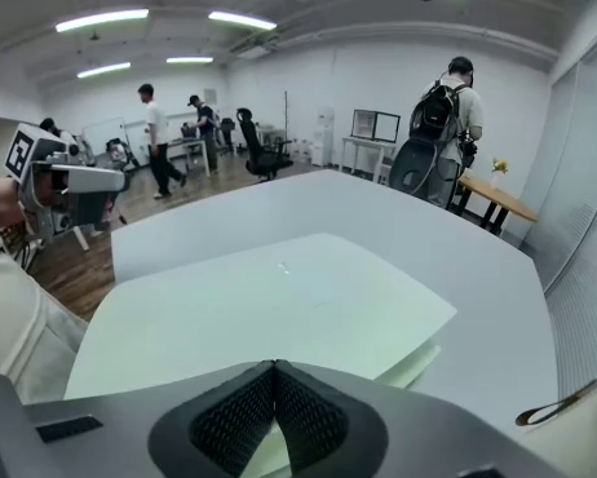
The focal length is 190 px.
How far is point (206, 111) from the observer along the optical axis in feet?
10.68

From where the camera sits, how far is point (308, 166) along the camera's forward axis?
432.7 cm

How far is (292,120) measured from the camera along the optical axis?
449.0cm

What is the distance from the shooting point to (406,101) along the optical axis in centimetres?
285.6

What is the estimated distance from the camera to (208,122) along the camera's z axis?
3.32 meters

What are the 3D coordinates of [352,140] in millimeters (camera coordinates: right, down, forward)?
(932, -1698, 3218)

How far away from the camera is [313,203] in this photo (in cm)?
63.3

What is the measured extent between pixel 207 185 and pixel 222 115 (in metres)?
4.16

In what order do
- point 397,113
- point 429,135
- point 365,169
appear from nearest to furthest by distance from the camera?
point 429,135 → point 397,113 → point 365,169

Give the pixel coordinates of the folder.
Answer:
(270, 300)

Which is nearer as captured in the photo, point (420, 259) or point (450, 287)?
point (450, 287)

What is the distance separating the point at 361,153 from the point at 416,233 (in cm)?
379.3

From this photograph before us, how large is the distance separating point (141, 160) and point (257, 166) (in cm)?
451.3

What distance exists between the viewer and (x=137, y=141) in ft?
13.41

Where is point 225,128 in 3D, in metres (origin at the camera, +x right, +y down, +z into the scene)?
(-1.851, -2.978, 4.686)

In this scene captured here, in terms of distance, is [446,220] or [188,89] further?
[188,89]

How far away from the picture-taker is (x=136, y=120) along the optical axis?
12.735 feet

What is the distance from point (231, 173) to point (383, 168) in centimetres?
278.0
